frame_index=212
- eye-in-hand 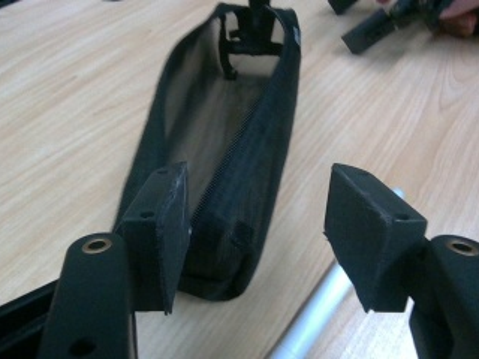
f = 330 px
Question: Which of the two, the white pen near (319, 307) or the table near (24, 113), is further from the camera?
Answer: the table

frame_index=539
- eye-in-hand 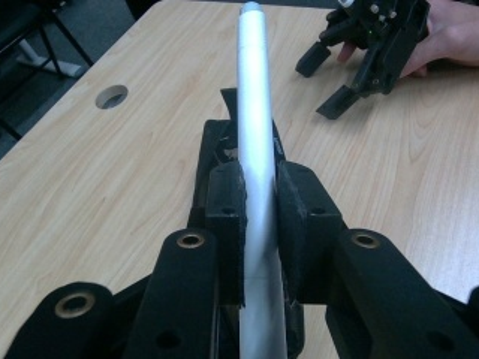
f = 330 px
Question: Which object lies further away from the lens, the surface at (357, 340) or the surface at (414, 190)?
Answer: the surface at (414, 190)

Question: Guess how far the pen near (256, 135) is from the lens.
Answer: about 11.6 cm

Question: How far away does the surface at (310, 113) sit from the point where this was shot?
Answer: about 37.0 cm

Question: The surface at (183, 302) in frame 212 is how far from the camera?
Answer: about 17.2 cm

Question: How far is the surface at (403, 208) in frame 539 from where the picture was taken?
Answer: about 28.8 cm

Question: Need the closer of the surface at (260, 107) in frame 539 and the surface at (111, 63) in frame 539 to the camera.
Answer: the surface at (260, 107) in frame 539

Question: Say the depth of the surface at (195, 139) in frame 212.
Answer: about 24.5 cm

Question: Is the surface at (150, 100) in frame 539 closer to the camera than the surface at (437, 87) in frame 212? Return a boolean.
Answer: false

